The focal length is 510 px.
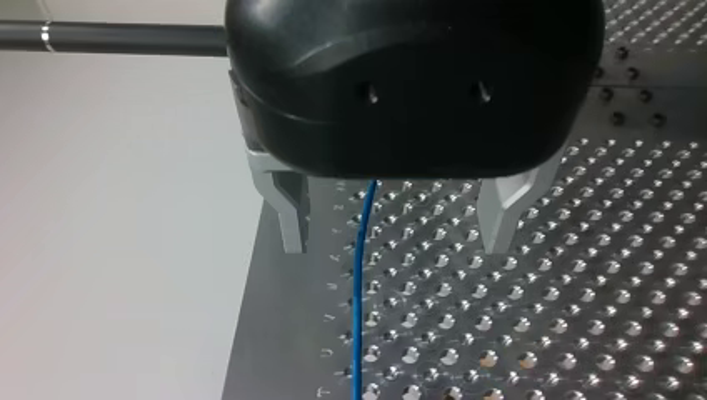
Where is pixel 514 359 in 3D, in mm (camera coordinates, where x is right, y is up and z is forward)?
(80, -74, 262)

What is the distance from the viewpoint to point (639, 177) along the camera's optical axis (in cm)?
34.7

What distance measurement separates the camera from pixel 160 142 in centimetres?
41.1

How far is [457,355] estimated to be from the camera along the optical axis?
262 millimetres

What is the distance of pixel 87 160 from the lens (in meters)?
0.394

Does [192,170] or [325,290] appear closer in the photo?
[325,290]

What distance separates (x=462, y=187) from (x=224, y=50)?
1.000 ft

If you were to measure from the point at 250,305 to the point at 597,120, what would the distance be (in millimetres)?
289

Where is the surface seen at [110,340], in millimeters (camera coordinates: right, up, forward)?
(-143, -72, 293)

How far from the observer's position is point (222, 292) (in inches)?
12.36

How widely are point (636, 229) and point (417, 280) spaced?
14.5cm

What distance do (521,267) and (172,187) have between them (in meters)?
0.251

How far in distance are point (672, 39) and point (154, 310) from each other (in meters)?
0.489

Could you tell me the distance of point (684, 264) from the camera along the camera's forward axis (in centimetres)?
30.2

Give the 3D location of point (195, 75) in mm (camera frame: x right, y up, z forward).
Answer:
(-154, 132, 478)

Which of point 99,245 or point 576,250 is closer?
point 576,250

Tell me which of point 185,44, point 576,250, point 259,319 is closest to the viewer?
point 259,319

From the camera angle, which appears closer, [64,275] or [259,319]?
[259,319]

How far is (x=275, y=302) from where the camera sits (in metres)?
0.281

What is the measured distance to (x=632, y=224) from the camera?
32.1 cm

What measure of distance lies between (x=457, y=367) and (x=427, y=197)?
0.382 feet

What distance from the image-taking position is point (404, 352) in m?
0.263

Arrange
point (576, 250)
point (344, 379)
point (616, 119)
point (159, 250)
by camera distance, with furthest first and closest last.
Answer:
1. point (616, 119)
2. point (159, 250)
3. point (576, 250)
4. point (344, 379)
